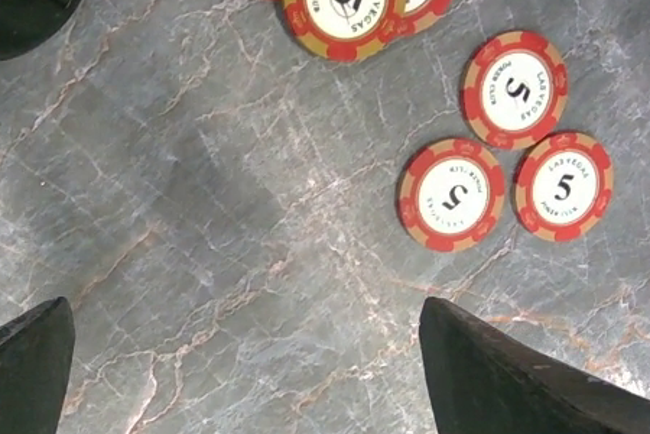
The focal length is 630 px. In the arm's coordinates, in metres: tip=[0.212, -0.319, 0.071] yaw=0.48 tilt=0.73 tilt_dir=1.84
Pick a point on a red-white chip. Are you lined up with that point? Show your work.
Red-white chip: pixel (513, 90)
Going straight down, the gripper lands at: (212, 262)
Error right in the picture: about 0.104 m
Error up in the picture: about 0.057 m
Picture right, in the arm's axes = (cos(yaw), sin(yaw)) = (cos(0.48), sin(0.48)) = (0.887, 0.462)
Picture up, in the arm's axes = (-sin(yaw), cos(yaw)) = (-0.462, 0.887)
Move = error right * picture right + error up * picture up = 0.104 * (0.887, 0.462) + 0.057 * (-0.462, 0.887) = (0.066, 0.099) m
Goal = tip + move = (0.212, -0.319) + (0.066, 0.099) = (0.278, -0.220) m
Distance to move = sqrt(0.066^2 + 0.099^2) = 0.119 m
Lined up (within 0.02 m)? 0.119 >= 0.02, so no
